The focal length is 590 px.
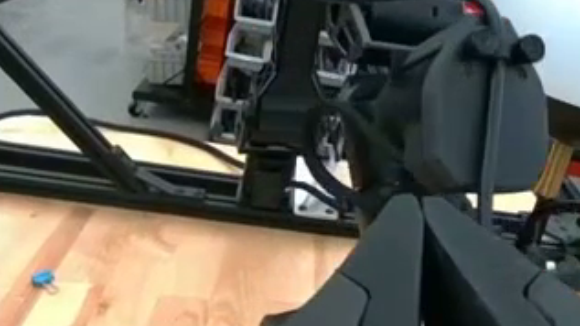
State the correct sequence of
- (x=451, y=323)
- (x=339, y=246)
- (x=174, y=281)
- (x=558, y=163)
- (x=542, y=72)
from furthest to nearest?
(x=339, y=246) > (x=174, y=281) > (x=558, y=163) > (x=542, y=72) > (x=451, y=323)

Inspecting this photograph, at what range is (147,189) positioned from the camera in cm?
65.5

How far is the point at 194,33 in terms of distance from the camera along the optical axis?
2.618m

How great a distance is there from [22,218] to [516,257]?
2.038 ft

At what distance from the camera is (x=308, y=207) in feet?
2.214

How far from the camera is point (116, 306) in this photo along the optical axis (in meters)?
0.531

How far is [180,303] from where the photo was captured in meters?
0.545

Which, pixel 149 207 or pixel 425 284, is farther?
pixel 149 207

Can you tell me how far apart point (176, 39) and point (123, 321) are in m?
2.475

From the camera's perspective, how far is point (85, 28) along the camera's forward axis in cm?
371.6

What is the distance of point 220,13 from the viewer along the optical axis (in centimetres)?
258.4

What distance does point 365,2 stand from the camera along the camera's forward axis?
31.0 centimetres

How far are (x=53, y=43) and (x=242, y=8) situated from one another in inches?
60.40

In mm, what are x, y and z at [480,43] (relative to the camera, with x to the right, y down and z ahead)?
(81, -51, 242)

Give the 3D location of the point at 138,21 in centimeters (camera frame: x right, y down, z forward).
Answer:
(-100.1, -95.0, 401.3)

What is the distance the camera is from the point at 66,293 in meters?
0.538

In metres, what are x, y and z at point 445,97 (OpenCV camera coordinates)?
(0.065, -0.027, 0.240)

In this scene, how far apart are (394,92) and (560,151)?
278mm

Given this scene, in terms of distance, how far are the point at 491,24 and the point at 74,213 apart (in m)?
0.512

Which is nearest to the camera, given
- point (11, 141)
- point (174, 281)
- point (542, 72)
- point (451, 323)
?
point (451, 323)

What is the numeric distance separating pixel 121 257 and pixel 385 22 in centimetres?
38.6

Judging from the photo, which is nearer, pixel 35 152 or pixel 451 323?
pixel 451 323

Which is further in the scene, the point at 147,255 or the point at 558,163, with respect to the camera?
the point at 147,255
